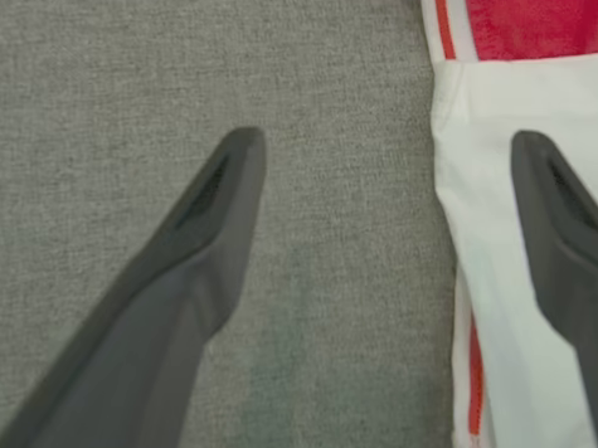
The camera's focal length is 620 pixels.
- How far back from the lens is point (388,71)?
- 0.18 m
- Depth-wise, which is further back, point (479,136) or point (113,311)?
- point (479,136)
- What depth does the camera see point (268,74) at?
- 0.18 m
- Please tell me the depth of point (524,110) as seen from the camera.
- 0.17 m
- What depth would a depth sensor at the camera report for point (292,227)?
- 0.18 m
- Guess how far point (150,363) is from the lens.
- 0.07 m
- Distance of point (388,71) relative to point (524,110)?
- 0.04 m
